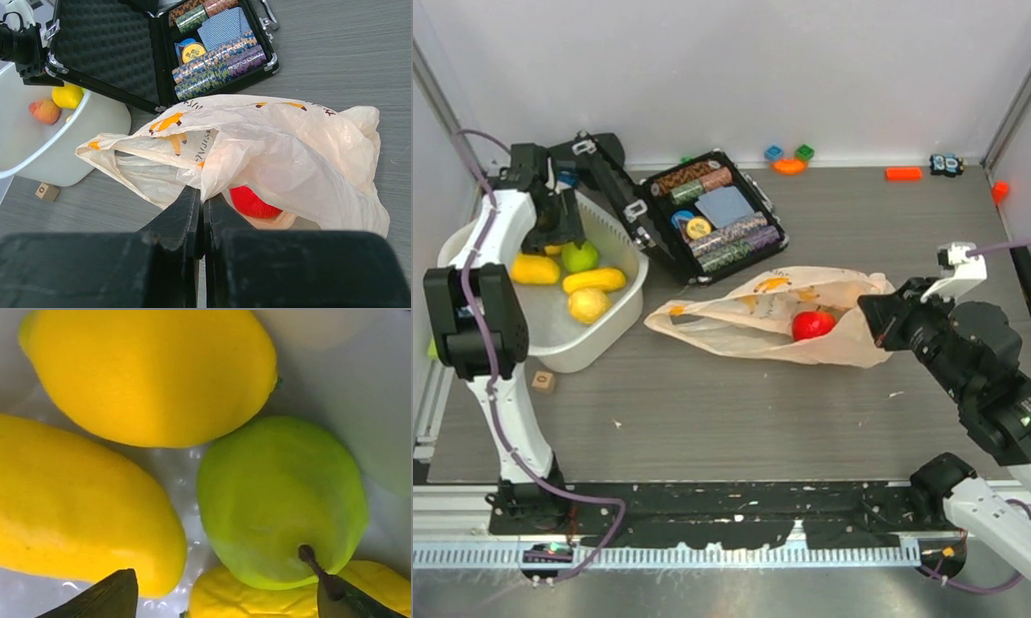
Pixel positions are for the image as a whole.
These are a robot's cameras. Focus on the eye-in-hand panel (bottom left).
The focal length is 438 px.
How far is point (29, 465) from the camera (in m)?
0.161
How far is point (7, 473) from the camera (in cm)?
15.9
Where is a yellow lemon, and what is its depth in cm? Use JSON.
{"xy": [148, 357], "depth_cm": 13.4}
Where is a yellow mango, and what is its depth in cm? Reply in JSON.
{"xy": [37, 499], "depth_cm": 16.2}
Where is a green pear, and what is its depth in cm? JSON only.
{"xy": [280, 499], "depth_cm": 14.2}
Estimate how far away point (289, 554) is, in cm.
13.8
